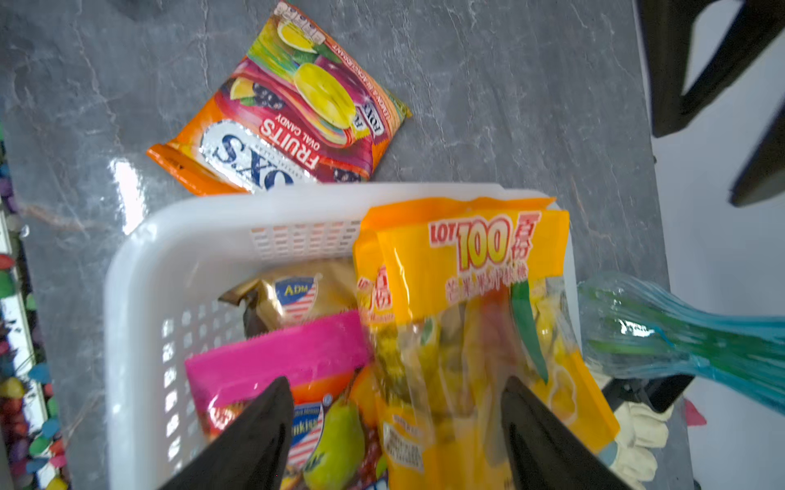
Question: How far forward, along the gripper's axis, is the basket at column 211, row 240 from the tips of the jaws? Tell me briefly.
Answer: About 5.1 centimetres, forward only.

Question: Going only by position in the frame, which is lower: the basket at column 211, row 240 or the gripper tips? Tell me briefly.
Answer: In the frame, the gripper tips appear lower than the basket at column 211, row 240.

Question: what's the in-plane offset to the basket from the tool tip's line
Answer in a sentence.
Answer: Shift 8.6 centimetres left and 3.0 centimetres up.

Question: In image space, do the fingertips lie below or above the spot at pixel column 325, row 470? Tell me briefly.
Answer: The fingertips appear above the spot at pixel column 325, row 470 in the picture.

